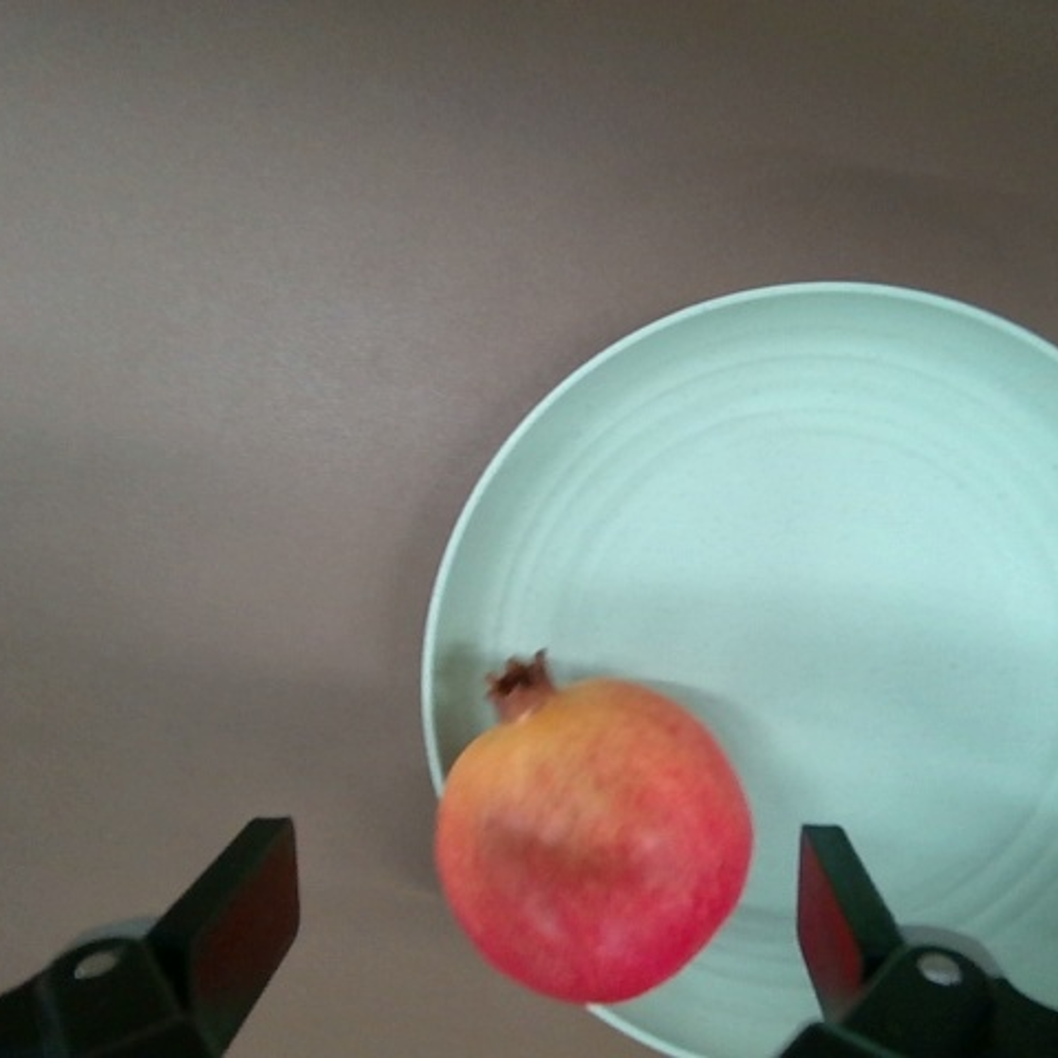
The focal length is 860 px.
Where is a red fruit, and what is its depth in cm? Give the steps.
Pixel: (594, 832)
Edge pixels: (524, 985), (659, 695)
Span in the image = √((659 − 524)² + (985 − 695)²) = 320 px
Physical span ≈ 7.5 cm
Depth = focal length × physical span / span in the image = 860 × 7.5 / 320 = 20.2 cm
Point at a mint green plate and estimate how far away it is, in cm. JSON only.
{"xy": [849, 516], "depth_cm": 26.0}
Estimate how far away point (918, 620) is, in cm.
26.0
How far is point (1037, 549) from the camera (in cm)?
25.6
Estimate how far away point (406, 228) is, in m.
0.266
